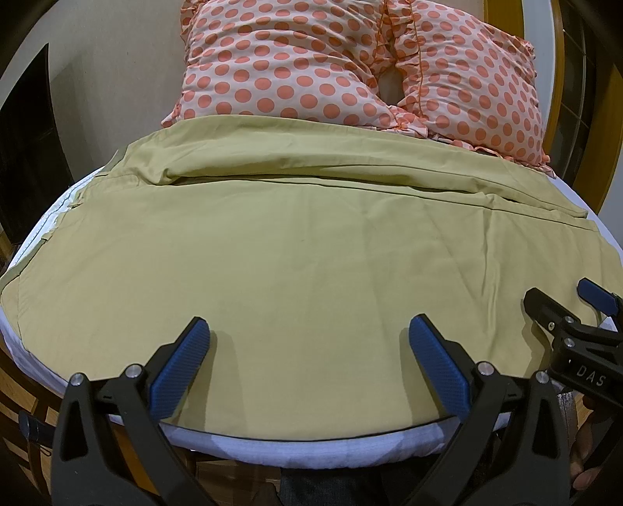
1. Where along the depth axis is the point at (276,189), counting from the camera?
8.3 in
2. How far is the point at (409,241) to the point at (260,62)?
15.9 in
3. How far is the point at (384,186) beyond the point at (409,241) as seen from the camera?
2.2 in
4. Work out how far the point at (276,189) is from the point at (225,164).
2.6 in
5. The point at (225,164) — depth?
8.7 in
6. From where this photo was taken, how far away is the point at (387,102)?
18.6 in
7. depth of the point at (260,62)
12.7 in
